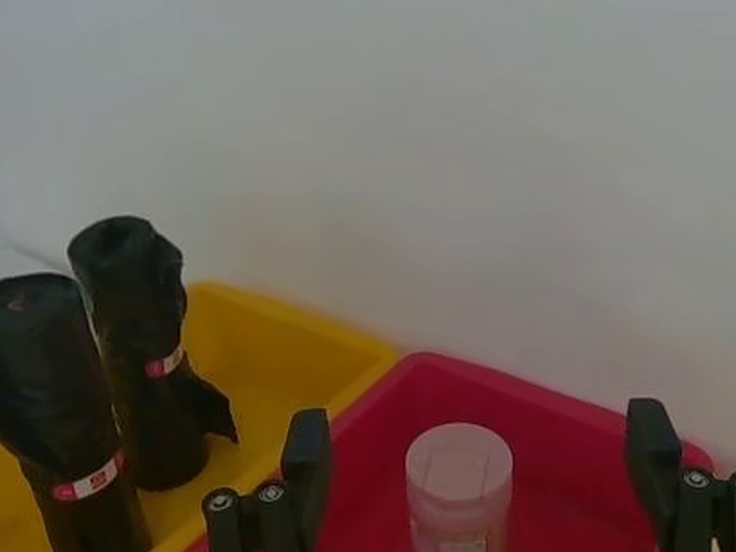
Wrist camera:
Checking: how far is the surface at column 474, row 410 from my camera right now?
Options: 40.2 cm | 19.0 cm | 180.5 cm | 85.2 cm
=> 40.2 cm
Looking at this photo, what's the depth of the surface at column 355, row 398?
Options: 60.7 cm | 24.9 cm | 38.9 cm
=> 38.9 cm
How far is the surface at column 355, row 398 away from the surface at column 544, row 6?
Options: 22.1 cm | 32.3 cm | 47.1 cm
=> 22.1 cm
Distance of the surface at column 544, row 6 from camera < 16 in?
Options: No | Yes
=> Yes
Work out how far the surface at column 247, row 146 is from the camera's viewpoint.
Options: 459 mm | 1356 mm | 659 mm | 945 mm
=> 459 mm
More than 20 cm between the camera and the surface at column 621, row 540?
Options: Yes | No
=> Yes
